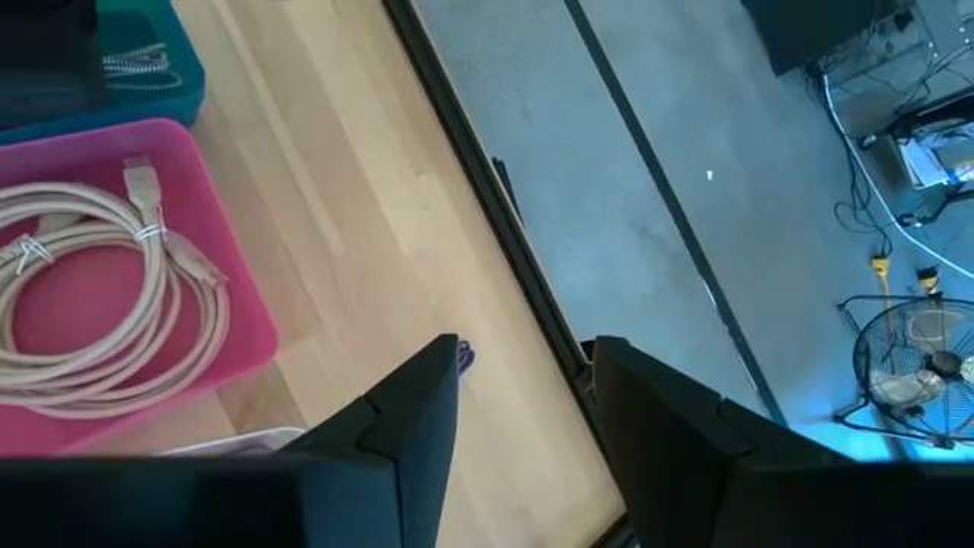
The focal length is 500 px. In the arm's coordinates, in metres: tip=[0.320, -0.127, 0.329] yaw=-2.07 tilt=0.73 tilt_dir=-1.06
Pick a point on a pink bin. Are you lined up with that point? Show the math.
Pink bin: at (76, 302)
Going straight down, the gripper lands at: (322, 380)
Offset right in the image ≈ -0.173 m
Offset up in the image ≈ 0.052 m
Image right, in the arm's axes = (cos(yaw), sin(yaw)) = (cos(-2.07), sin(-2.07)) = (-0.479, -0.878)
Image up, in the arm's axes = (-sin(yaw), cos(yaw)) = (0.878, -0.479)
Move = offset right × image right + offset up × image up = -0.173 × (-0.479, -0.878) + 0.052 × (0.878, -0.479) = (0.129, 0.127) m
Goal = tip + move = (0.320, -0.127) + (0.129, 0.127) = (0.449, 0.000) m
Length of the move = √(0.129² + 0.127²) = 0.181 m
Lined up (within 0.02 m)? 0.181 ≥ 0.02, so no
